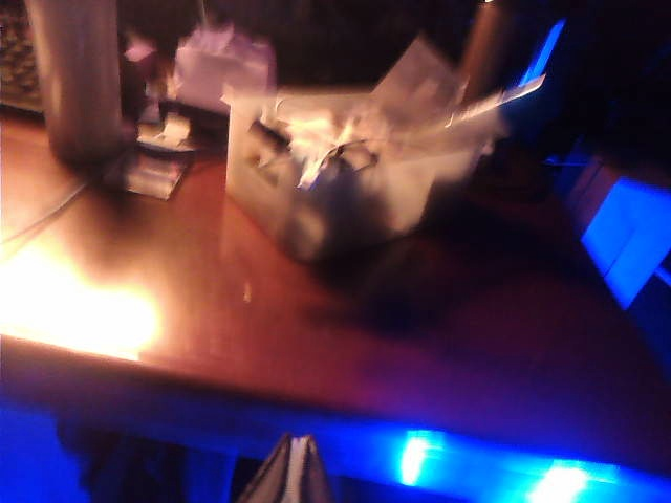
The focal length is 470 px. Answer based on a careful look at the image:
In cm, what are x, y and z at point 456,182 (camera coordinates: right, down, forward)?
(10.9, -6.8, 46.4)

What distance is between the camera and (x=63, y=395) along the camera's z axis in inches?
11.50

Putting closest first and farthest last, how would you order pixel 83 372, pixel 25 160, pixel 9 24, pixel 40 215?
pixel 83 372
pixel 40 215
pixel 25 160
pixel 9 24

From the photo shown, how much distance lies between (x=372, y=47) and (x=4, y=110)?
28.75 inches

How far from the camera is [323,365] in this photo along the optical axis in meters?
0.31

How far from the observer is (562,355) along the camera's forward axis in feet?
1.21

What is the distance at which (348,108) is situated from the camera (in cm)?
50.5

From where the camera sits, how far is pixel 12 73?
510 mm

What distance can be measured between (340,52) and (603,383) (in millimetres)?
844

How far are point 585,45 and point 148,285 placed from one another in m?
0.92

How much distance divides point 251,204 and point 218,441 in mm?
207

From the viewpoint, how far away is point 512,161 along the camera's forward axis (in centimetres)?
67.8

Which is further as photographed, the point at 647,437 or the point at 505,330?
the point at 505,330

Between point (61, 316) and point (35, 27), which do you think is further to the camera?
point (35, 27)

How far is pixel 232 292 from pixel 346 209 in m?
0.11

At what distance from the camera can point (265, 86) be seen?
54.1cm

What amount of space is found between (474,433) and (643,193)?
48.7 cm

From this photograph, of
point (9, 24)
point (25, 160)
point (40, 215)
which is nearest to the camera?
point (40, 215)

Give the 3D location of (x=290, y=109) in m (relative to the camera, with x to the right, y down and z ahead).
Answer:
(-0.053, -0.141, 0.468)

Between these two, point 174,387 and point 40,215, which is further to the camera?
point 40,215

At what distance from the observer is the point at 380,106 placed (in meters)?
0.52

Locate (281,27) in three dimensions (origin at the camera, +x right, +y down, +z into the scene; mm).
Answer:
(-126, -452, 960)

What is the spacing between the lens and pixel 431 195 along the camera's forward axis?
17.79 inches
